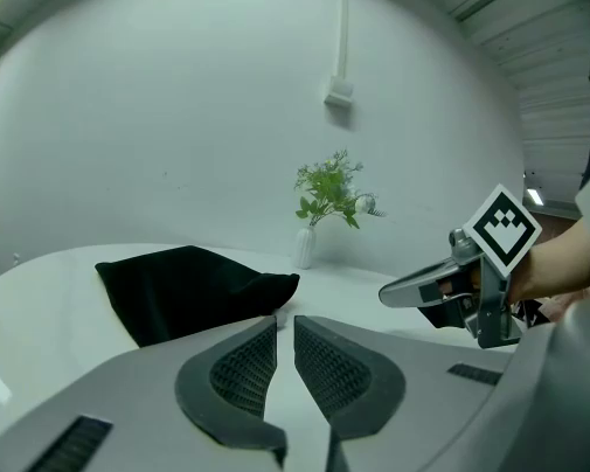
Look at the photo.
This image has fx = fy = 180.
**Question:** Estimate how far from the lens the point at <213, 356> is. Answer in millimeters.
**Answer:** 60 mm.

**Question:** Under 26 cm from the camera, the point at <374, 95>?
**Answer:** no

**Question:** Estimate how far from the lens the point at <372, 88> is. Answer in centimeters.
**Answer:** 54.2 cm from the camera.

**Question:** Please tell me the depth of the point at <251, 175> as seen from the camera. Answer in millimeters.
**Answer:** That's 540 mm.

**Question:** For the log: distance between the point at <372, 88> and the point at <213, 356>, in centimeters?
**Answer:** The distance is about 86.3 cm.

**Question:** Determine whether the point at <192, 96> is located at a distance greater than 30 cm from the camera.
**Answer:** yes

